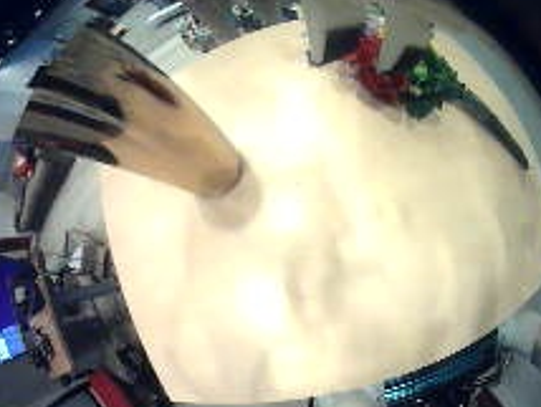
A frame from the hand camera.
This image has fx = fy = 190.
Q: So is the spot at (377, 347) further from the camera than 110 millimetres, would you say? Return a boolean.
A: true
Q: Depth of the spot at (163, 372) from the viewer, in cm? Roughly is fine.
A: 27 centimetres
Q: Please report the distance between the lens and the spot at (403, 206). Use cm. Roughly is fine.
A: 28 centimetres
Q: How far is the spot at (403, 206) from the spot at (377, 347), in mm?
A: 231 millimetres
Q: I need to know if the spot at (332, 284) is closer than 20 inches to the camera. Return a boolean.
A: true
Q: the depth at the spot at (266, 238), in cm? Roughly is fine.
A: 30 centimetres
